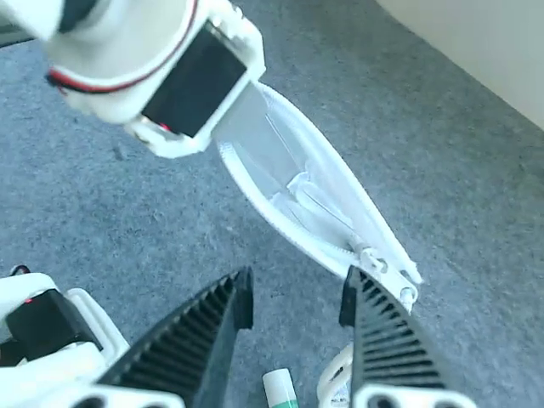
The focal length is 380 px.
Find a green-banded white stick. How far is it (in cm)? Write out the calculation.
Pixel: (278, 387)
Endpoints: (265, 393), (293, 387)
Span in the image = sqrt((293 - 265)^2 + (393 - 387)^2) = 29 px
True span ≈ 2.0 cm
Distance = focal length * true span / span in the image = 380 * 2.0 / 29 = 26.2 cm
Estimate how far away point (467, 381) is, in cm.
28.5
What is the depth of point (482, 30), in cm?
48.7
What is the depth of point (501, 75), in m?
0.485
